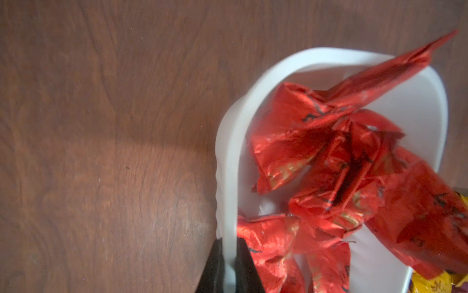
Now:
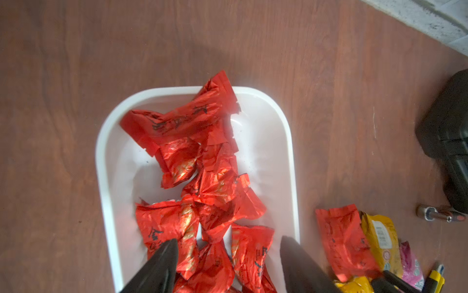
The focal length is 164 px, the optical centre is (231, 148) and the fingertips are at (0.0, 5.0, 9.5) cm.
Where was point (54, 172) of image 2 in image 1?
[95, 102]
